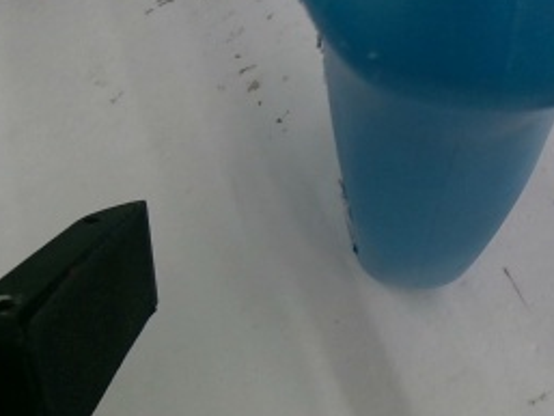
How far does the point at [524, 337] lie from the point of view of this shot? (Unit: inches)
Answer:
6.3 inches from the camera.
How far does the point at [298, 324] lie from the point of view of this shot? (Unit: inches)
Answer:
7.1 inches from the camera.
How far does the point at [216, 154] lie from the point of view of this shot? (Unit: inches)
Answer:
8.3 inches from the camera.
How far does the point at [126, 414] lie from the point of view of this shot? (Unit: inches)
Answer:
7.2 inches from the camera.
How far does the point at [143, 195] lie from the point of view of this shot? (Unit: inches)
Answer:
8.3 inches from the camera.
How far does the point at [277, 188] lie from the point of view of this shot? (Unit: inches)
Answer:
7.8 inches from the camera.
